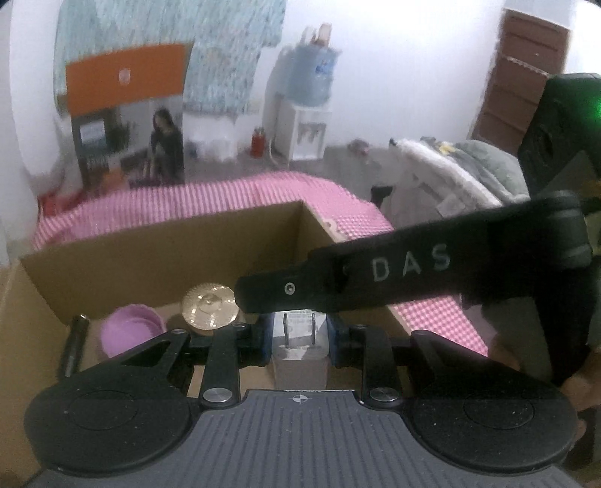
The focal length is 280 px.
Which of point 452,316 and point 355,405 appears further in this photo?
point 452,316

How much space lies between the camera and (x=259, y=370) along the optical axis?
0.252m

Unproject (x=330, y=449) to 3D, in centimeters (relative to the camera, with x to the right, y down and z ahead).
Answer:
(0.5, 4.1, 4.6)

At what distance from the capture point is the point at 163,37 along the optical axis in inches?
40.52

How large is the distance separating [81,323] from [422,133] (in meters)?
2.611

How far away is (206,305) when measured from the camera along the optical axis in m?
0.247

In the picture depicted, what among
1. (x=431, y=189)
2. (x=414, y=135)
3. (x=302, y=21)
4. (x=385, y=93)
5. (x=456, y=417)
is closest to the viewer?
(x=456, y=417)

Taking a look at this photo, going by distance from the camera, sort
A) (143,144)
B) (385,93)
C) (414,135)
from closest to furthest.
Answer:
(143,144), (385,93), (414,135)

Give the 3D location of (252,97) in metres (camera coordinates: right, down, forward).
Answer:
(-0.301, -0.905, 1.509)

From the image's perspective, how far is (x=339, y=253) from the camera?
0.069m

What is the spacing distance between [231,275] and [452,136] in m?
2.854

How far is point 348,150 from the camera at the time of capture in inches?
77.27

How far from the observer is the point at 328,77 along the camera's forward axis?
1.405 meters

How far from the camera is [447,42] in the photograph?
1.645 m

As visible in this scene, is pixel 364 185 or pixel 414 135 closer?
pixel 364 185

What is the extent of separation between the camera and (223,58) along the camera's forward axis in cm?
126.5

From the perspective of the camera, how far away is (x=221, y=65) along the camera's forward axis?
128.7cm

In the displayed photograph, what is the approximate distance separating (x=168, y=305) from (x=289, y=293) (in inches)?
9.42

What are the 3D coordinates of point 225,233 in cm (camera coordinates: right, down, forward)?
(-7.5, -1.5, 26.8)

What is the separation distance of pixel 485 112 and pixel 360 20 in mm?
1765

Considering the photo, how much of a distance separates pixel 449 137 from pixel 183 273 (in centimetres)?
285.2

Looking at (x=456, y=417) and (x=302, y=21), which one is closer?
(x=456, y=417)

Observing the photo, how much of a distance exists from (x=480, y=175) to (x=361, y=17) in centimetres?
147.8
